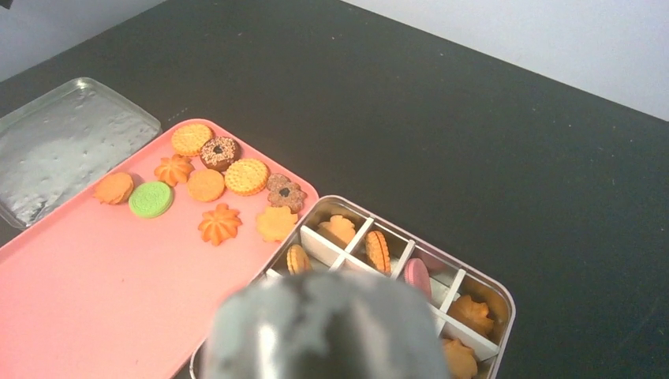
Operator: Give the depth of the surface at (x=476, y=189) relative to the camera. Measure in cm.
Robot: 38.5 cm from the camera.
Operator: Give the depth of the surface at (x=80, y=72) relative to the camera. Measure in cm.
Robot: 50.3 cm from the camera.
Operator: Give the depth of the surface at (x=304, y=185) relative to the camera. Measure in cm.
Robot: 37.3 cm from the camera.
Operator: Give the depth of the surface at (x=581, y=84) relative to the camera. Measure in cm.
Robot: 50.6 cm from the camera.
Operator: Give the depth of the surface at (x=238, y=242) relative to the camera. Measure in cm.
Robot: 34.1 cm from the camera.
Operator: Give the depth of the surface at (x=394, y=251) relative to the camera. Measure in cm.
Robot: 30.4 cm from the camera.
